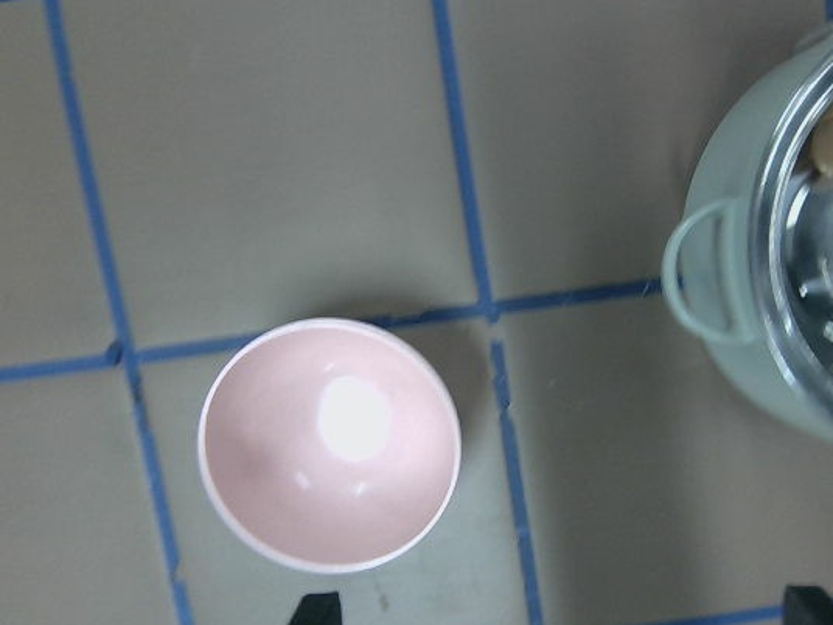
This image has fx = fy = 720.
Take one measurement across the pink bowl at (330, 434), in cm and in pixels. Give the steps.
True span ≈ 15.5 cm
Edges: (199, 446), (459, 446)
Span in pixels = 459 - 199 = 260 px
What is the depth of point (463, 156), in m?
0.47
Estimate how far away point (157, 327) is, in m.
0.49
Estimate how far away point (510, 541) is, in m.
0.50
